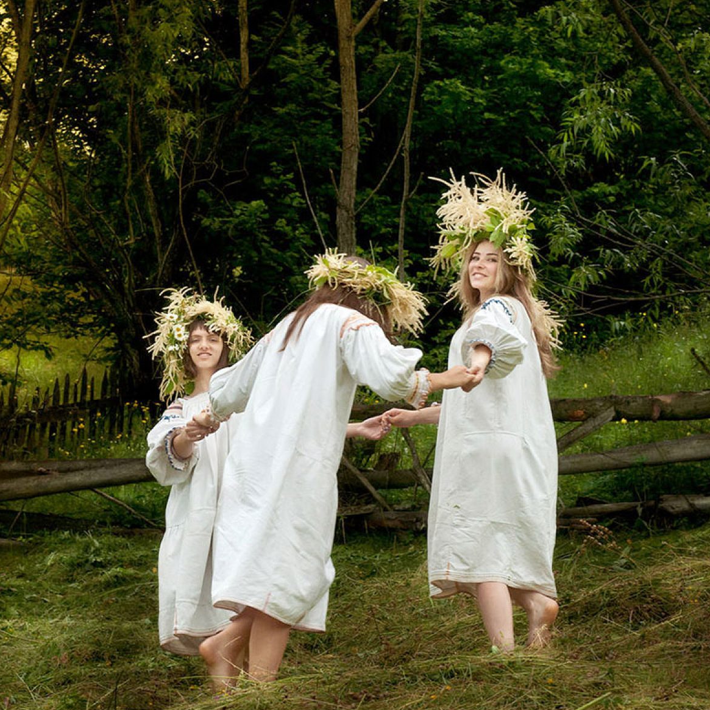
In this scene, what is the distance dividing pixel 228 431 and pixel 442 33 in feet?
32.5

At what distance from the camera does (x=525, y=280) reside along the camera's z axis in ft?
15.9

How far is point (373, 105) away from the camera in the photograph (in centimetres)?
1399

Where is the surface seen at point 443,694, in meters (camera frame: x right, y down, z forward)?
(0.30, 1.15, 3.92)

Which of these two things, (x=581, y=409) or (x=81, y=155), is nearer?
(x=581, y=409)

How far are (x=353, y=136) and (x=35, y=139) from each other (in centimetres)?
441

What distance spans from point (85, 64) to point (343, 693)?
896cm

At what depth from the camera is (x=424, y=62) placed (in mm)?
14026

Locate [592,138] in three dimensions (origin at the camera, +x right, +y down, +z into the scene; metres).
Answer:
(1.60, -1.47, 7.81)

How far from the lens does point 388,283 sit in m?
4.58

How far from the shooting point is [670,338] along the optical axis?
38.0ft

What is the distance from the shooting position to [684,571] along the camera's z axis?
6105 millimetres

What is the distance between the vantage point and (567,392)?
10485 mm

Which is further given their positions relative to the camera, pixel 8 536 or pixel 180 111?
pixel 180 111

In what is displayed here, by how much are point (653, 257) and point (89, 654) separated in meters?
6.73

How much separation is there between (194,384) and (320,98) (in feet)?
27.0

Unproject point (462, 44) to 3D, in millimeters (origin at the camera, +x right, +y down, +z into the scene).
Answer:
(1304, -3772, 14035)

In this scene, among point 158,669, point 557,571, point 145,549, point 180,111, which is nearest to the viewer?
point 158,669

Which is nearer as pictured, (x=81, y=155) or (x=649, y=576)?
(x=649, y=576)

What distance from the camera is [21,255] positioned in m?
12.5

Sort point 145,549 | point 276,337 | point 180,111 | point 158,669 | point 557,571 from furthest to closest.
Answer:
point 180,111 → point 145,549 → point 557,571 → point 158,669 → point 276,337

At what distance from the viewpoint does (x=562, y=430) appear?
9.98m

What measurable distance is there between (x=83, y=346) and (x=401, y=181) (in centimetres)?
509
